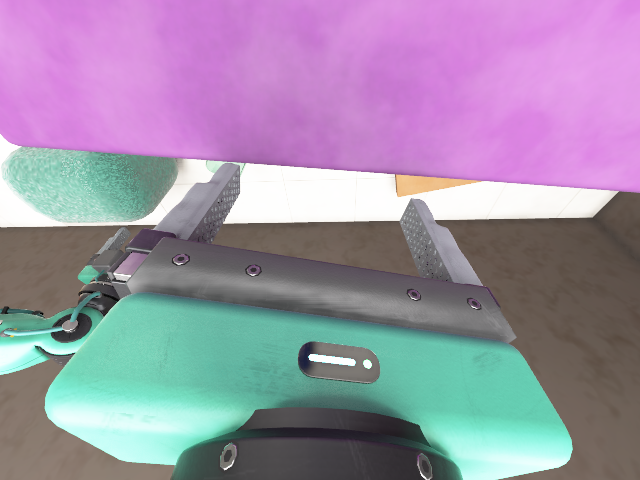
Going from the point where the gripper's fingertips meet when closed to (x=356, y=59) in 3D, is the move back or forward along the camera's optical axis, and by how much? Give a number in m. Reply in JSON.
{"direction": "back", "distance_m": 0.035}

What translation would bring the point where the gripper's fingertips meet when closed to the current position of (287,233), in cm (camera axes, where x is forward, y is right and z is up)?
(90.2, -14.5, -0.2)

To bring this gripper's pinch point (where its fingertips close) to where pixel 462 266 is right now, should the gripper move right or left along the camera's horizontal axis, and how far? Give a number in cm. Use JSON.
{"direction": "right", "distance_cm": 6.3}

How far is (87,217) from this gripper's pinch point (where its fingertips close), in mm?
856

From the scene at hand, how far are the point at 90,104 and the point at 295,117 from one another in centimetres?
12.8

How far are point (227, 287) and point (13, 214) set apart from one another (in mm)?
1797

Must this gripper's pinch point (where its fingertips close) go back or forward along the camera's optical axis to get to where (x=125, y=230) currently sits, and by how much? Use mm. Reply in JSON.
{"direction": "forward", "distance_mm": 341}

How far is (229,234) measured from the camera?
108.3 cm

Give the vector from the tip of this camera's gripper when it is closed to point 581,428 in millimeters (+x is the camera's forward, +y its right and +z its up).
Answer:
(406, 606, -469)

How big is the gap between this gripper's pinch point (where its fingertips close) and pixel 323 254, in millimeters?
814

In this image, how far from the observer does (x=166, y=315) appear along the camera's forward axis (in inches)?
2.22

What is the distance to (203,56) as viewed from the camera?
5.19 inches

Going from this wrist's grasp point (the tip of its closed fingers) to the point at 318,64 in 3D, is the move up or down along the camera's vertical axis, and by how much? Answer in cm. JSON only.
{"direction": "up", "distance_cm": 6.4}

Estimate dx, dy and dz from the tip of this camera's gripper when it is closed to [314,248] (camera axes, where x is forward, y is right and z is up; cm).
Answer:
(83.3, -2.6, -6.5)

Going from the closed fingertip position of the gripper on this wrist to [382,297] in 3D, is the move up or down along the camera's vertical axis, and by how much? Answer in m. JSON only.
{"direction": "down", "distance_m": 0.047}

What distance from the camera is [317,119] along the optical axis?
0.481 ft

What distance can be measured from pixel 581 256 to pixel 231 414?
4.205ft

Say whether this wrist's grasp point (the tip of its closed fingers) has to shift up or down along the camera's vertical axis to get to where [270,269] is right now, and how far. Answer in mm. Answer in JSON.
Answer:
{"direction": "down", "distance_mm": 39}

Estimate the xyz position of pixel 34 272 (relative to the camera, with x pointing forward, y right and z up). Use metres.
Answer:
(1.006, -1.178, -0.134)

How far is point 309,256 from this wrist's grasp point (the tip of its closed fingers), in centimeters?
81.4
